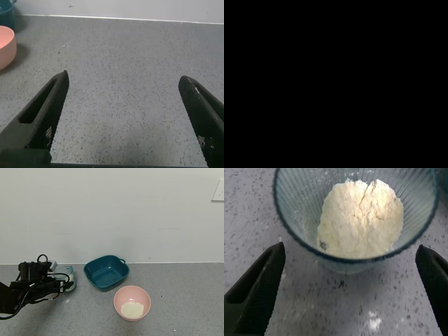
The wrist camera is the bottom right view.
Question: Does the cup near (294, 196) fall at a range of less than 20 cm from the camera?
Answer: Yes

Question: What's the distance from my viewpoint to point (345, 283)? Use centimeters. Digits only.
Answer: 18.6

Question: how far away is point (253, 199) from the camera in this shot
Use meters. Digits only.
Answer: 0.211

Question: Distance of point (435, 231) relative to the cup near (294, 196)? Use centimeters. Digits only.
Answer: 16.2

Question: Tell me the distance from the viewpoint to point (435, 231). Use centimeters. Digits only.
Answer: 19.7

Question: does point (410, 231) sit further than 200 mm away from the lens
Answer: No

